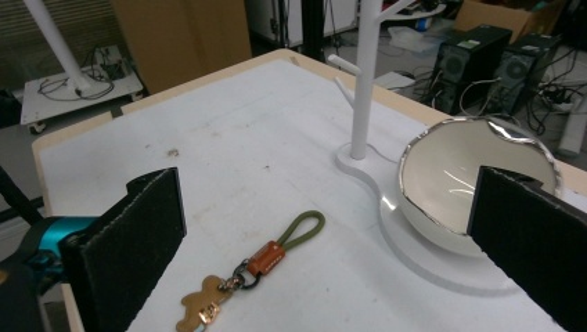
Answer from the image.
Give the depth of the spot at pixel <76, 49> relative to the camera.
2.04 m
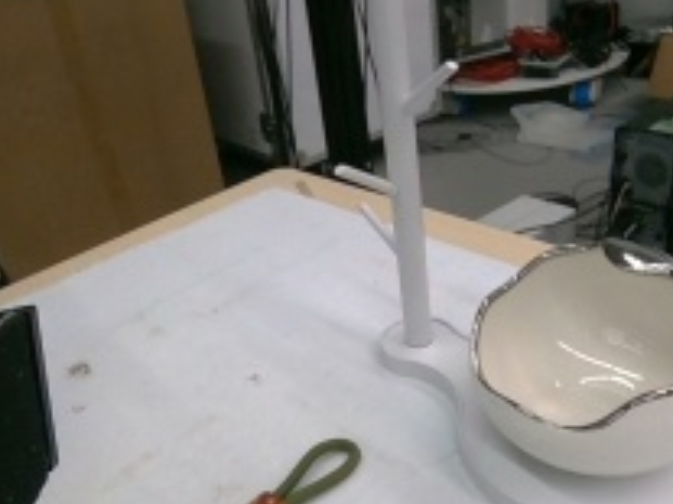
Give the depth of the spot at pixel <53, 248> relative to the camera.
2.14 m
